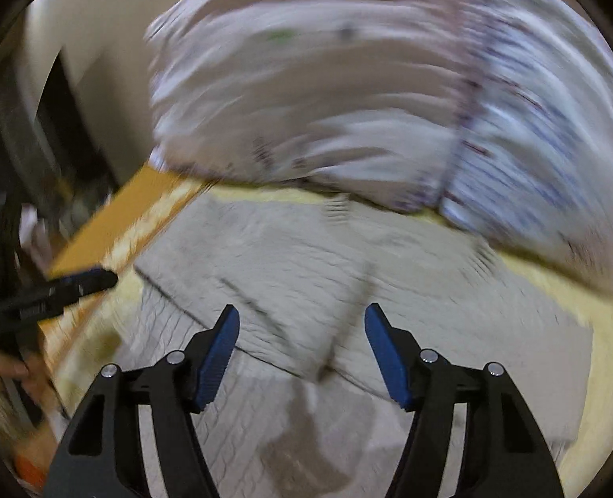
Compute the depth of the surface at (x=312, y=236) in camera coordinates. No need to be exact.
25 centimeters.
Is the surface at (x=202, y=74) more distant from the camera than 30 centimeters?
No.
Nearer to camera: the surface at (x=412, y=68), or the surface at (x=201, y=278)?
The surface at (x=412, y=68).
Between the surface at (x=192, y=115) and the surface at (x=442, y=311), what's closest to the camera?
The surface at (x=442, y=311).
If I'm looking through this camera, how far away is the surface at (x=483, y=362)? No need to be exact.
15 centimeters.
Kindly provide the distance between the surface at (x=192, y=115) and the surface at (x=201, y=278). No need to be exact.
20 centimeters.
